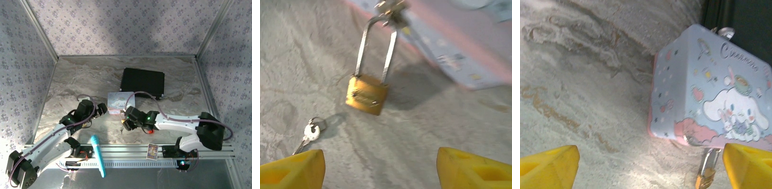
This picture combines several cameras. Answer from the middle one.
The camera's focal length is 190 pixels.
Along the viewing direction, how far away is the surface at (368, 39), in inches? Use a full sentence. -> Measured from the camera, the surface at (368, 39) is 6.3 inches away.
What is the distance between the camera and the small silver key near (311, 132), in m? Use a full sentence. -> From the viewpoint of this photo, the small silver key near (311, 132) is 0.158 meters away.
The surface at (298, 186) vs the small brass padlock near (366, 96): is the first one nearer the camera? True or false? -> true
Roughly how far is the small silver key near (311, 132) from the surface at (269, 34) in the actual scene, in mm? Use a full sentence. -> distance from the small silver key near (311, 132) to the surface at (269, 34) is roughly 101 millimeters
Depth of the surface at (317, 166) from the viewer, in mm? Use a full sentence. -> Relative to the camera, the surface at (317, 166) sits at a depth of 85 millimeters.
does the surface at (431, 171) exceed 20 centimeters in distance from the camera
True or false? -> false
